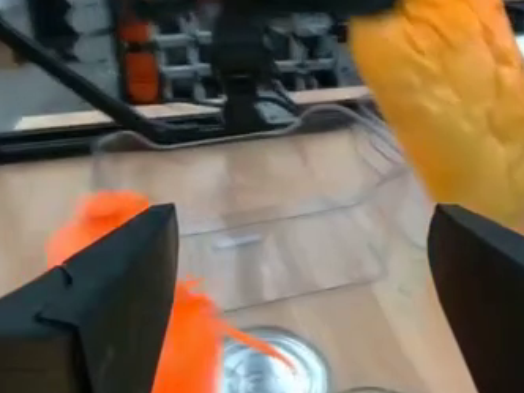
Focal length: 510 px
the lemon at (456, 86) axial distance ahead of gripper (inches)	3
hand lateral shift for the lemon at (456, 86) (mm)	right: 59
